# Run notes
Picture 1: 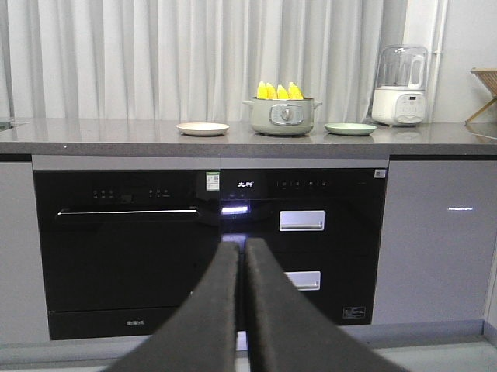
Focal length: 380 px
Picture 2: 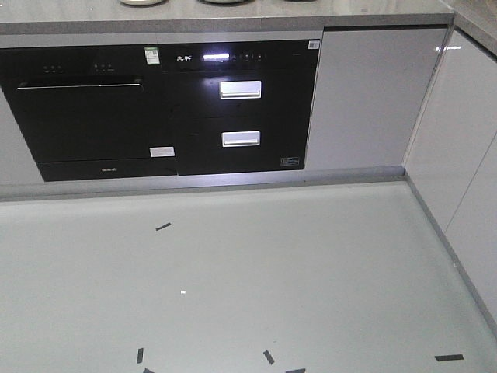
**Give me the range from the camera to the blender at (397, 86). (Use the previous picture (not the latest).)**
approximately 179 cm

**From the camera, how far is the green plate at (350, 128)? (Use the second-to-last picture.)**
approximately 158 cm

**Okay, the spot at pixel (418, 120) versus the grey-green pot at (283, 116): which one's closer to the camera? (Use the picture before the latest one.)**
the grey-green pot at (283, 116)

